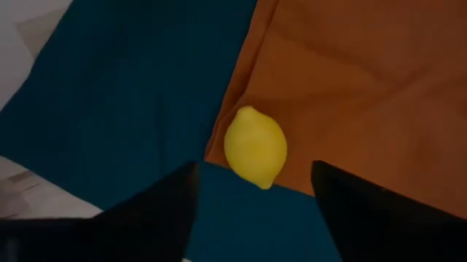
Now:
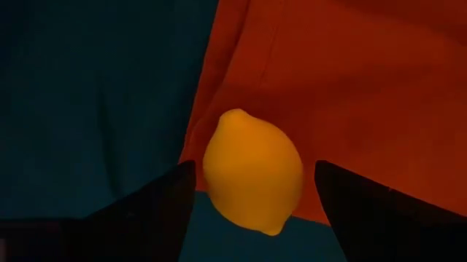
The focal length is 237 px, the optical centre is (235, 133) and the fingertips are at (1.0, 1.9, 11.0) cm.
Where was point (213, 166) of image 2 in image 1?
[231, 140]
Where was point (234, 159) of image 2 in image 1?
[245, 136]
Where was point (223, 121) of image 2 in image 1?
[240, 113]
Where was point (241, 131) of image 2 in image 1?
[250, 119]
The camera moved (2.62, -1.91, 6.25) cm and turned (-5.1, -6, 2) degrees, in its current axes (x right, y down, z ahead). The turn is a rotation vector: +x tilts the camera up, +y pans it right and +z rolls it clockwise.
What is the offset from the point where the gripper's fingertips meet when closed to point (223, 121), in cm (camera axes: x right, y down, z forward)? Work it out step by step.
In image 1: (240, 113)
Lens distortion: small
With the camera's turn undone = (240, 113) rotated by (5.1, 6, -2) degrees = (264, 91)
Disparity in x = 264 - 223 = 41 px
Pixels from centre = 264 - 235 = 29 px
Depth = (focal length · move right - pixels from centre · move ahead) / disparity = (237 · 2.62 - 29 · 6.25) / 41 = (620.94 - 181.25) / 41 = 439.69 / 41 = 10.7 cm
Right of the camera = (x - centre x) · depth / focal length = (223 - 235) · 10.7 / 237 = -0.5 cm
Down from the camera = (y - centre y) · depth / focal length = (121 - 133) · 10.7 / 237 = -0.5 cm
Offset = (right, down, depth) - fingertips = (-0.5, -0.5, 10.7) - (1.0, 1.9, 11.0) = (-1.5, -2.4, -0.3) cm
Between the fingers? no
